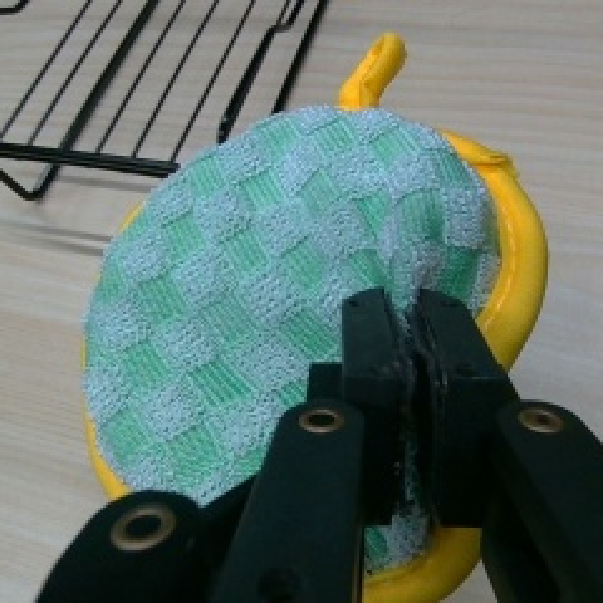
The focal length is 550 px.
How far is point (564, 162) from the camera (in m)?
0.230
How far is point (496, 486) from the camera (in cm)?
7.5
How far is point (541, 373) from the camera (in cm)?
19.4
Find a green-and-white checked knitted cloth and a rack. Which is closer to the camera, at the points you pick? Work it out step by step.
Green-and-white checked knitted cloth: pixel (327, 207), depth: about 12.3 cm
Rack: pixel (141, 74), depth: about 29.5 cm
Compare the depths: 12.3 < 29.5
Closer: green-and-white checked knitted cloth
